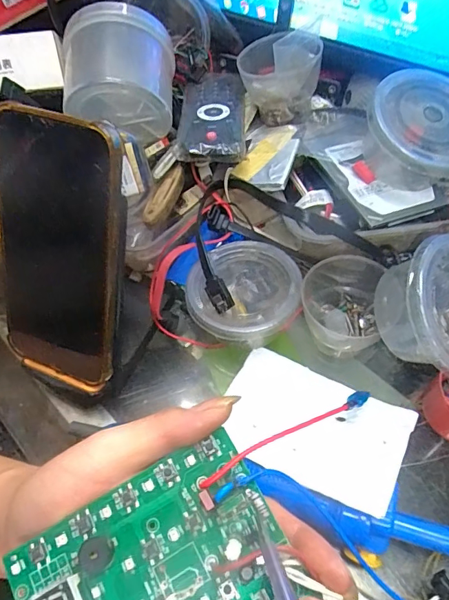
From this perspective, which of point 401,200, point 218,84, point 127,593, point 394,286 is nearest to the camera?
point 127,593

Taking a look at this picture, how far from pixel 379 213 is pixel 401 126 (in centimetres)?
5.6

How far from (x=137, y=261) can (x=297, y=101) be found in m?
0.177

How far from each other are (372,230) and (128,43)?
227 mm

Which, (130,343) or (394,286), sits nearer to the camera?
(394,286)

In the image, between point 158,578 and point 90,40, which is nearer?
point 158,578

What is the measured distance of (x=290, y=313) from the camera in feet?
0.946

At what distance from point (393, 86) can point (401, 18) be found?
61mm

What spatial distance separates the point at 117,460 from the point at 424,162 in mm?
248

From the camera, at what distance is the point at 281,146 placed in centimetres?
34.0

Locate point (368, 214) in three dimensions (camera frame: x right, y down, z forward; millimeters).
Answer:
(97, -58, 296)

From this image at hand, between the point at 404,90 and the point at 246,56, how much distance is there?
0.437 ft

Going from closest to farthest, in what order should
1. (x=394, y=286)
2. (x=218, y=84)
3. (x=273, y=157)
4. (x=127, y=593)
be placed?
(x=127, y=593) → (x=394, y=286) → (x=273, y=157) → (x=218, y=84)

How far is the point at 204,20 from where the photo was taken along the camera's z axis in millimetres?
381

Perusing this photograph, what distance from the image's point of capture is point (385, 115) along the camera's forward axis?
0.930 feet

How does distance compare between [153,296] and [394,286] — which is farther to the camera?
[153,296]

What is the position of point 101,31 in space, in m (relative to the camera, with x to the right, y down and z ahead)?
(-0.089, -0.193, 0.317)

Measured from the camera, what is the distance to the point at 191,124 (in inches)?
13.13

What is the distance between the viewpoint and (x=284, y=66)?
33.1cm

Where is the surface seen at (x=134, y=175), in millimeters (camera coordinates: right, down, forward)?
(-65, -90, 320)

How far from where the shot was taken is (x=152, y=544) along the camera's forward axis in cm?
19.5

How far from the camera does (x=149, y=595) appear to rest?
0.187 metres

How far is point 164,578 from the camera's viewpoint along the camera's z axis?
18.9 centimetres
